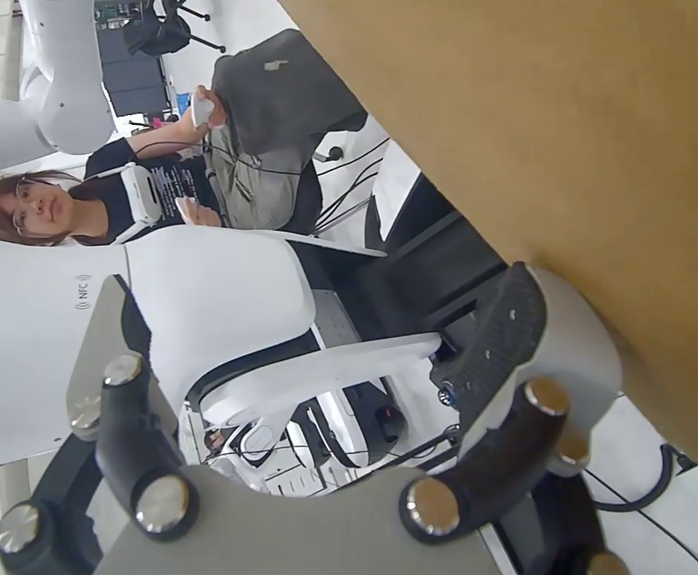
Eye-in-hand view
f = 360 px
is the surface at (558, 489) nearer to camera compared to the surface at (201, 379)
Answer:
Yes
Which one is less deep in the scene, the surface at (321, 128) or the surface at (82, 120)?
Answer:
The surface at (82, 120)
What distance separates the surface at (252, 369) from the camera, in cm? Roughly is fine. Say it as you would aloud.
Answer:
Forty-two centimetres
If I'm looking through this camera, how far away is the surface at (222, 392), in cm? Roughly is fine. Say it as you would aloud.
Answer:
Forty-one centimetres
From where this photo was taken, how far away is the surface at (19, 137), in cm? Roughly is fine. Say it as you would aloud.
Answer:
Forty-two centimetres
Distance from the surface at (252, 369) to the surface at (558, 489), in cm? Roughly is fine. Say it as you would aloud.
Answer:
Thirty-eight centimetres
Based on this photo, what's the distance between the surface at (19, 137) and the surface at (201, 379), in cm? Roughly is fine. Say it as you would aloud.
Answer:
Forty-two centimetres
